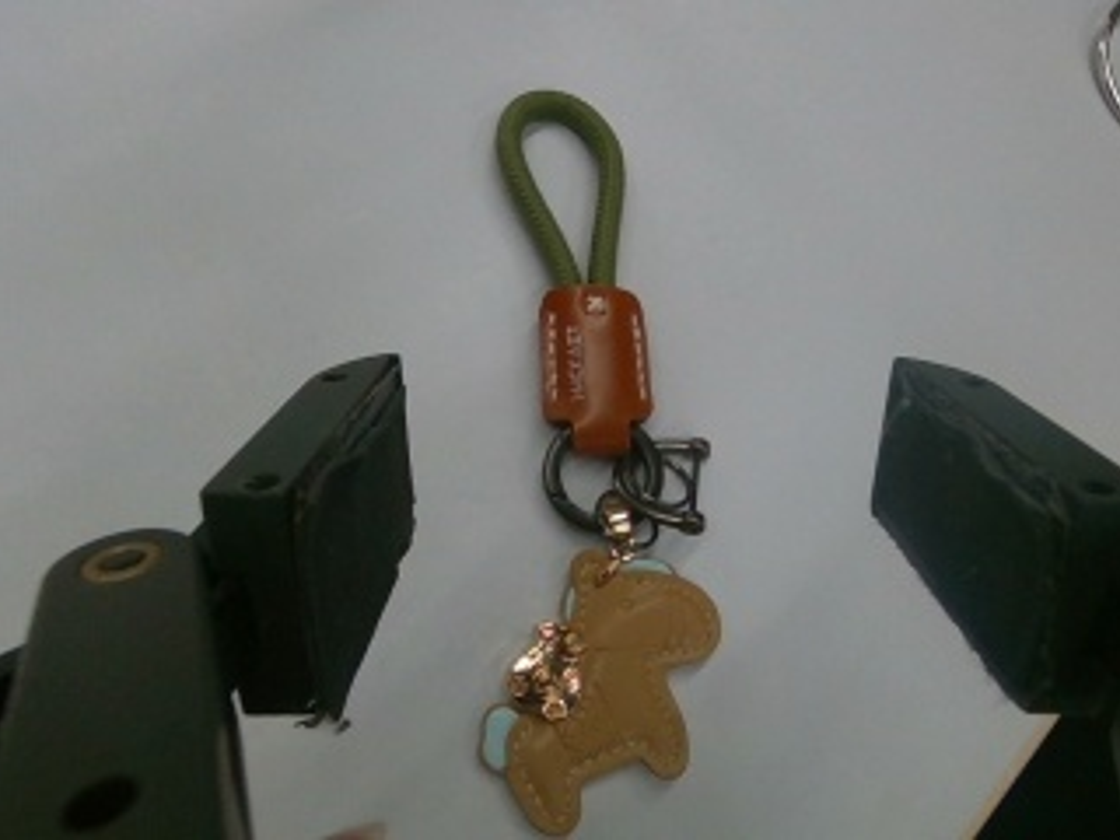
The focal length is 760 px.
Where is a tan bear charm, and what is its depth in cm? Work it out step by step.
Position in the image: (600, 722)
Edges: (528, 655), (686, 745)
Apparent size = √((686 − 528)² + (745 − 655)²) = 182 px
Actual size ≈ 3.8 cm
Distance from the camera = focal length × actual size / apparent size = 760 × 3.8 / 182 = 15.9 cm
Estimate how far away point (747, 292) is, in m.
0.203
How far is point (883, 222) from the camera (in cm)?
22.0
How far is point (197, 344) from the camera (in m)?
0.170
